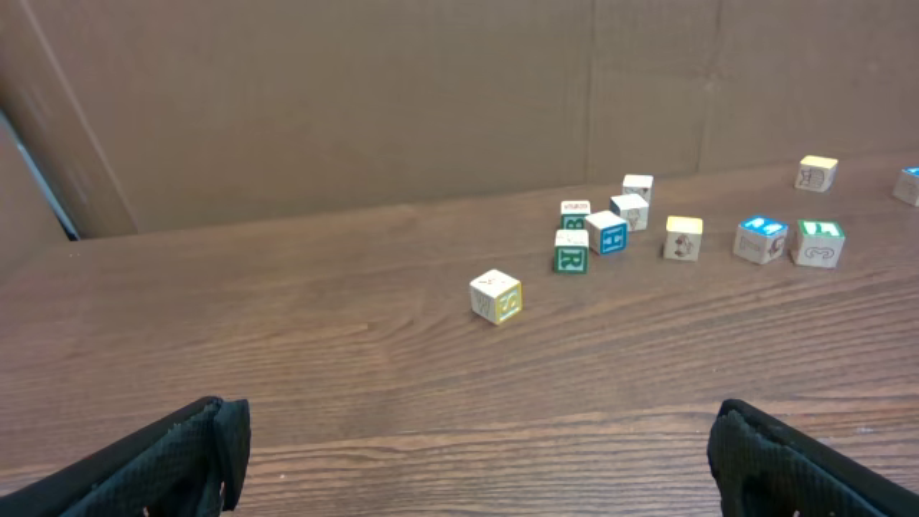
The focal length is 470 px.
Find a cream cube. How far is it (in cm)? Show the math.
Position in the image: (496, 289)
Edge pixels: (496, 270), (496, 323)
Span in the image = 323 - 270 = 53 px
Physical span ~ 4.5 cm
Distance from the camera = focal length * physical span / span in the image = 470 * 4.5 / 53 = 39.9 cm
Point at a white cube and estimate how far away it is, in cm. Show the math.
Position in the image: (822, 237)
Edge pixels: (816, 266), (821, 221)
Span in the image = sqrt((821 - 816)**2 + (266 - 221)**2) = 45 px
Physical span ~ 4.0 cm
Distance from the camera = focal length * physical span / span in the image = 470 * 4.0 / 45 = 41.8 cm
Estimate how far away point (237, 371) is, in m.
0.369
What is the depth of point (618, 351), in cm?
34.6
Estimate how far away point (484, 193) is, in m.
0.636
